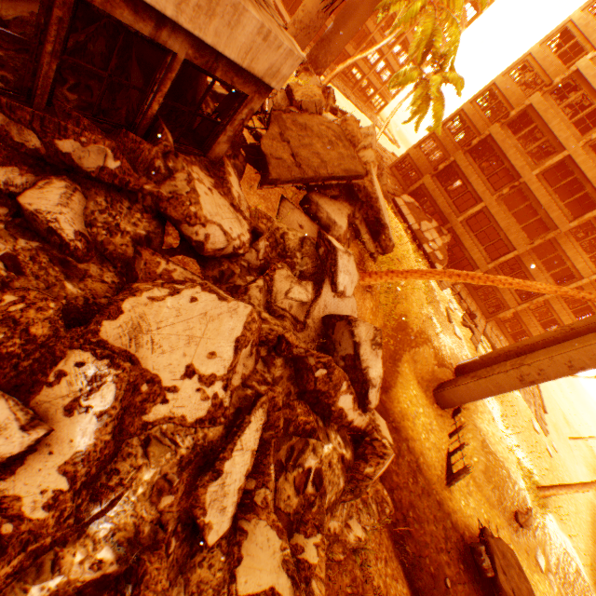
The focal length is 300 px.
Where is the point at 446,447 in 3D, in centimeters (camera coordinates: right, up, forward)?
(779, -784, 1563)

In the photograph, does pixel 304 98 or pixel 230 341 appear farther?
pixel 304 98

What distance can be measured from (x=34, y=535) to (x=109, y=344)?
1.75 meters

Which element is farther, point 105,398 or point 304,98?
point 304,98

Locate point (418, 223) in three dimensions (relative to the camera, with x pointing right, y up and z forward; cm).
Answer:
(1046, 642, 2584)

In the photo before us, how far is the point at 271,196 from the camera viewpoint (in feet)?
28.4

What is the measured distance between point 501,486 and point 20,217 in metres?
22.1

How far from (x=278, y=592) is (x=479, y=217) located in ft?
146

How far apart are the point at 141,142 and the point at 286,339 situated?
390 cm

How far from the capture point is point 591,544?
21344mm

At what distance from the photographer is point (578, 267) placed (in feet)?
87.5

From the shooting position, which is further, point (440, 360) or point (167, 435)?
point (440, 360)

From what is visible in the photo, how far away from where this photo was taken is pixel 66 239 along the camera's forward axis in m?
3.90

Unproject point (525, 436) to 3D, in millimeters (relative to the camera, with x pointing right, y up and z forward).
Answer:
(17024, -10340, 22281)

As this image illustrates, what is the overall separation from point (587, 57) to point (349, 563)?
33.1 m

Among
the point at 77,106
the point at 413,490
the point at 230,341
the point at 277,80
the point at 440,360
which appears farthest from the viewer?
the point at 440,360

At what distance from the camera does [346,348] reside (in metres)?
6.42

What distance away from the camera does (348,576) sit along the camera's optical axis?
15.9ft

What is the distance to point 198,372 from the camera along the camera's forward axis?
12.3ft

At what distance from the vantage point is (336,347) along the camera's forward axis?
6.63 m

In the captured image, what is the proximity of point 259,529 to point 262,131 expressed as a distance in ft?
36.6

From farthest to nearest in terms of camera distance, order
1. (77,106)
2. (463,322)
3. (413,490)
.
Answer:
(463,322), (413,490), (77,106)

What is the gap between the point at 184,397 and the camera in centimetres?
361
